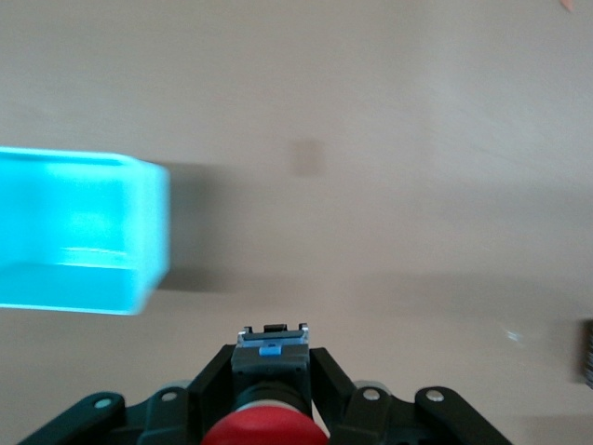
Give the pixel coordinates of a red button.
[266, 429]

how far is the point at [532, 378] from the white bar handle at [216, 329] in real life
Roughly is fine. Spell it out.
Not visible.

From this vantage point, how far off is the cyan box at [77, 233]? Roughly is fine. Spell it out.
Thirty-one centimetres.

